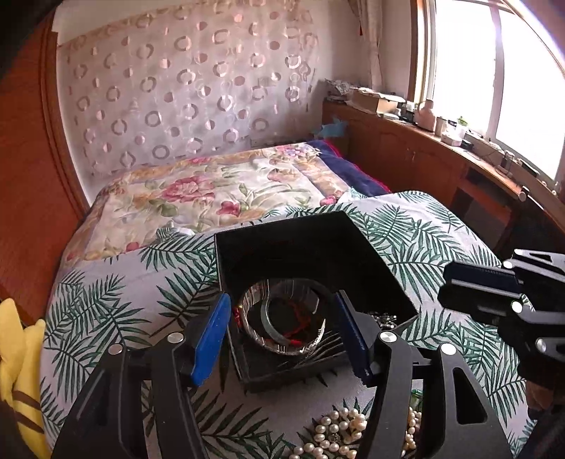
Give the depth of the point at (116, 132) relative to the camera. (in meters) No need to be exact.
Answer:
approx. 1.28 m
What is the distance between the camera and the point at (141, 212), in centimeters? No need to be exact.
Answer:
approx. 79 cm
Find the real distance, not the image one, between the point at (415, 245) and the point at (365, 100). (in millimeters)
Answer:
approx. 1654 mm
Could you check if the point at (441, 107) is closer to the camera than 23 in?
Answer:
no
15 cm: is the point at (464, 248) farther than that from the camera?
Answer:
yes
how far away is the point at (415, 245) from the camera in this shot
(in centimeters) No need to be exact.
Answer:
approx. 25 cm
